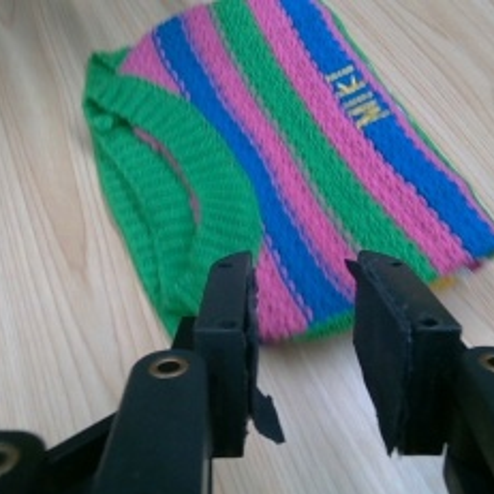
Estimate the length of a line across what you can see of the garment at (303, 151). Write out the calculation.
Real size ≈ 12.3 cm
Edges: (123, 234), (401, 106)
Size in pixels = √((401 − 123)² + (234 − 106)²) = 306 px
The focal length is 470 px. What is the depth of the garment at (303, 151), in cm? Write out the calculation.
Depth = focal length × real size / size in pixels = 470 × 12.3 / 306 = 18.9 cm
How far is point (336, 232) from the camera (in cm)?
16.9
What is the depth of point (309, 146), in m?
0.188
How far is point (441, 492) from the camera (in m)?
0.152
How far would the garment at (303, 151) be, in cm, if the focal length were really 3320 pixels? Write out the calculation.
Depth = focal length × real size / size in pixels = 3320 × 12.3 / 306 = 133.5 cm
